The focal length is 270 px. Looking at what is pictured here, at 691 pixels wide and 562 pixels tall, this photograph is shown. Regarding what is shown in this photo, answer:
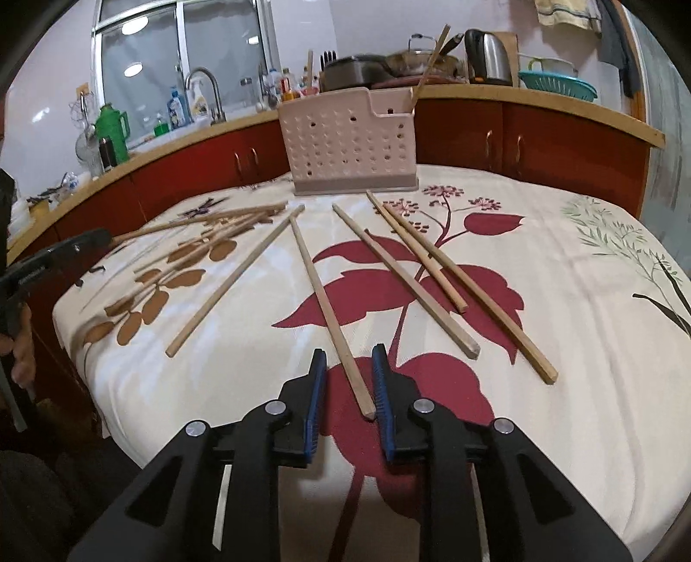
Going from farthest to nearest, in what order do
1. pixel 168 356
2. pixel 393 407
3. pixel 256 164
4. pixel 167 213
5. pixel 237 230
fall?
pixel 256 164, pixel 167 213, pixel 237 230, pixel 168 356, pixel 393 407

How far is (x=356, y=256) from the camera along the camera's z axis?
0.21 m

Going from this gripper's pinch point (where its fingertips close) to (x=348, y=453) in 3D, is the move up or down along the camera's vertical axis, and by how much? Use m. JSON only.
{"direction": "down", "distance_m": 0.029}

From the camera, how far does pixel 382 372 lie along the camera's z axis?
3.86 inches

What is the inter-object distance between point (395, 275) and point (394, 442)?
5.33 inches

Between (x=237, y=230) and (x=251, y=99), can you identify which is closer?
(x=237, y=230)

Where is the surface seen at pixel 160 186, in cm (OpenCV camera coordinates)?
(-60.0, -33.5, 64.7)

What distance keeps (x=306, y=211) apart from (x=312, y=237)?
3.17 inches

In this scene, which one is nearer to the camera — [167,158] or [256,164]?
[167,158]

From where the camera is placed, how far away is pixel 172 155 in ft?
2.05

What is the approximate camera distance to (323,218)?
0.941 feet

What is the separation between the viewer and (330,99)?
10.58 inches

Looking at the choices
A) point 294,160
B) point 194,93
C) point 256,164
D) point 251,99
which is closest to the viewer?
point 294,160

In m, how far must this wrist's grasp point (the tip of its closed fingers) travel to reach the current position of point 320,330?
0.03

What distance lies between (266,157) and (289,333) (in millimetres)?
895

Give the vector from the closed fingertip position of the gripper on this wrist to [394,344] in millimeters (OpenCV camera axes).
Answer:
(24, -9, 8)

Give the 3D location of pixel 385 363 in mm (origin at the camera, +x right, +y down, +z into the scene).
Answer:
(15, 29, 104)

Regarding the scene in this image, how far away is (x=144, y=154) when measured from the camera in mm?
553

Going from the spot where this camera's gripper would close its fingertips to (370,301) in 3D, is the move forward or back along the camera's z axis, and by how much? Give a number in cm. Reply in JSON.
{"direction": "forward", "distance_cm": 3.8}

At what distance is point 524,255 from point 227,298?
0.24m

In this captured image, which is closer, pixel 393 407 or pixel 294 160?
pixel 393 407

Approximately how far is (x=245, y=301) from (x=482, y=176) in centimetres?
41.8

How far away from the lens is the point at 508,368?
0.366 ft

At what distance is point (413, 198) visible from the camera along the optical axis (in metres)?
0.31

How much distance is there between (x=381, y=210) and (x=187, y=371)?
9.29 inches

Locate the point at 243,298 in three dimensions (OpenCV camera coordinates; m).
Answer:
(-0.078, 0.005, 0.189)

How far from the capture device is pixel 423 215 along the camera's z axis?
264 millimetres
